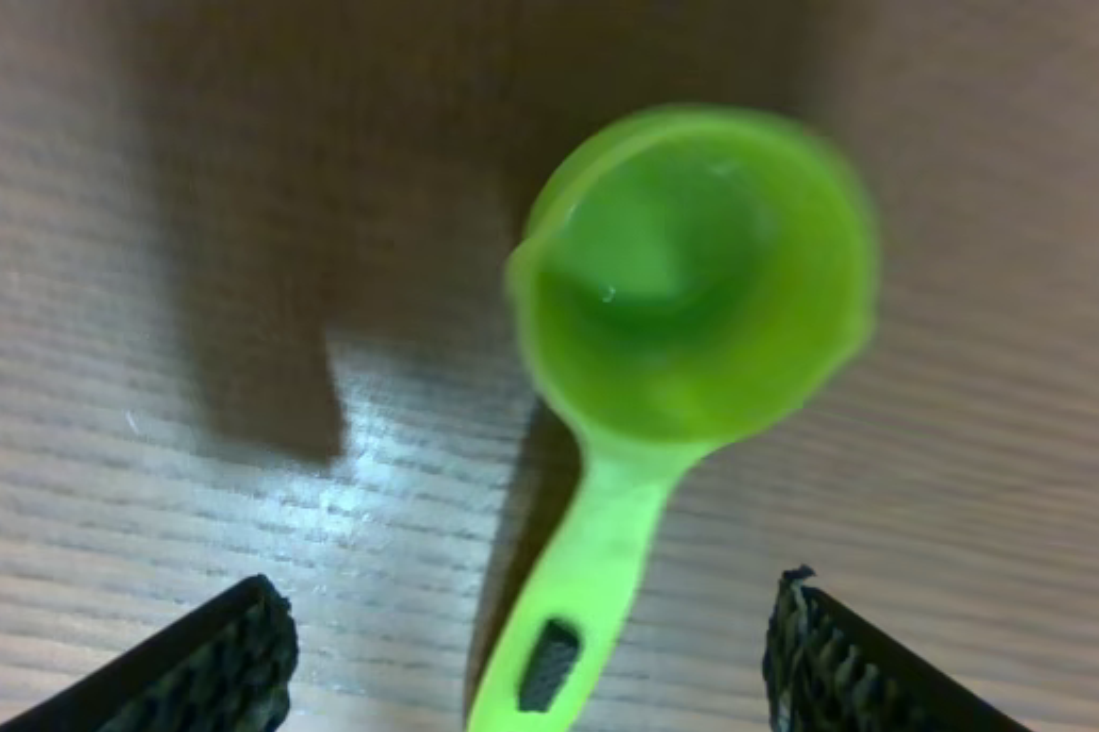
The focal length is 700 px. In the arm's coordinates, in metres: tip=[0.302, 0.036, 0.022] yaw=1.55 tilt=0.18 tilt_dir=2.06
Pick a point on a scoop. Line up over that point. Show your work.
Scoop: at (693, 269)
Spot straight below the gripper: (500, 498)
Gap right in the image ≈ 0.030 m
Gap up in the image ≈ 0.044 m
Image right, in the arm's axes = (cos(yaw), sin(yaw)) = (cos(1.55), sin(1.55)) = (0.021, 1.000)
Image up, in the arm's axes = (-sin(yaw), cos(yaw)) = (-1.000, 0.021)
Move = gap right × image right + gap up × image up = 0.030 × (0.021, 1.000) + 0.044 × (-1.000, 0.021) = (-0.043, 0.031) m
Goal = tip + move = (0.302, 0.036) + (-0.043, 0.031) = (0.259, 0.067) m
Length of the move = √((-0.043)² + 0.031²) = 0.053 m
Already lined up (within 0.02 m)? 0.053 ≥ 0.02, so no
